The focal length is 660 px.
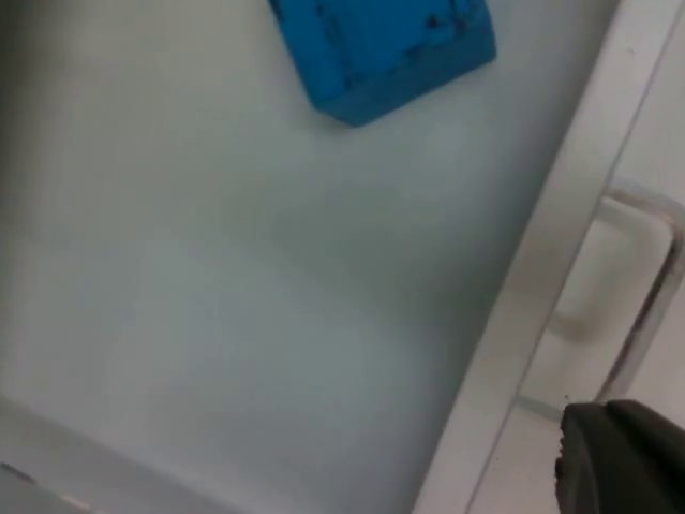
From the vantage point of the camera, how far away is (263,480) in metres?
0.258

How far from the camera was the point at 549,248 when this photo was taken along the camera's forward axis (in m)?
0.166

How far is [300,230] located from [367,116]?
0.171 feet

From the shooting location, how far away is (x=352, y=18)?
0.589ft

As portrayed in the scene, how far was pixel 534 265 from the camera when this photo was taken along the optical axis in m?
0.168

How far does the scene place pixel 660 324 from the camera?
0.201m

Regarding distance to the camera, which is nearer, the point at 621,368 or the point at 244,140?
the point at 621,368

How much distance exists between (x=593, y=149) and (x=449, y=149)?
69 mm

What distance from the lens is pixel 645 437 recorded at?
101 mm

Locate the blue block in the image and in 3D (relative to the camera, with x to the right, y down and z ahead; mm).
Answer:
(378, 44), at (10, -57, 178)

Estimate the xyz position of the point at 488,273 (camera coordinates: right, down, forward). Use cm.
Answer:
(4.9, 0.5, 22.0)

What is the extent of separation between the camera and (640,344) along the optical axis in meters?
0.203

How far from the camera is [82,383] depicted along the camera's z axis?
0.922ft

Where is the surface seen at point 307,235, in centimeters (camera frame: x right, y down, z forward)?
(-1.3, -0.8, 24.9)

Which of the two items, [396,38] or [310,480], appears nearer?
[396,38]

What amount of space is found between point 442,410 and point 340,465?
0.046 m

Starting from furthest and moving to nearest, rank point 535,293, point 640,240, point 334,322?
point 334,322 > point 640,240 > point 535,293

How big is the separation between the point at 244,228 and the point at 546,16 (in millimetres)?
129
